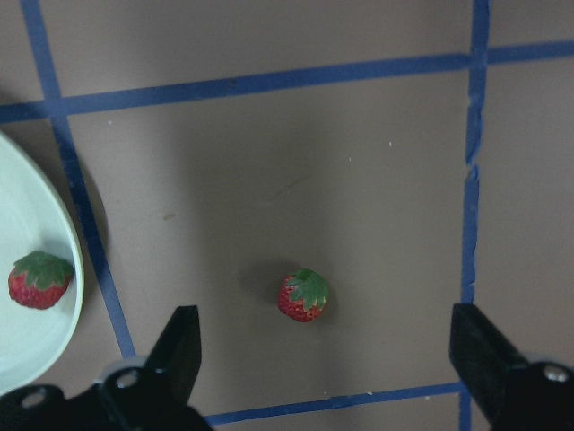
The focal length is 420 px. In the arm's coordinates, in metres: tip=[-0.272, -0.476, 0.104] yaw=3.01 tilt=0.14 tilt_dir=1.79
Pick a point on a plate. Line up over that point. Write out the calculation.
Plate: at (34, 217)
Spot straight below the gripper: (307, 216)
Gap right in the picture ~ -0.162 m
Gap up in the picture ~ 0.009 m
Picture right, in the arm's axes = (cos(yaw), sin(yaw)) = (cos(3.01), sin(3.01)) = (-0.991, 0.131)
Picture up, in the arm's axes = (-sin(yaw), cos(yaw)) = (-0.131, -0.991)
Move = gap right * picture right + gap up * picture up = -0.162 * (-0.991, 0.131) + 0.009 * (-0.131, -0.991) = (0.159, -0.030) m
Goal = tip + move = (-0.272, -0.476) + (0.159, -0.030) = (-0.113, -0.506) m
Distance to move = sqrt(0.159**2 + (-0.030)**2) = 0.162 m
Lined up to begin with (within 0.02 m)? 0.162 >= 0.02, so no
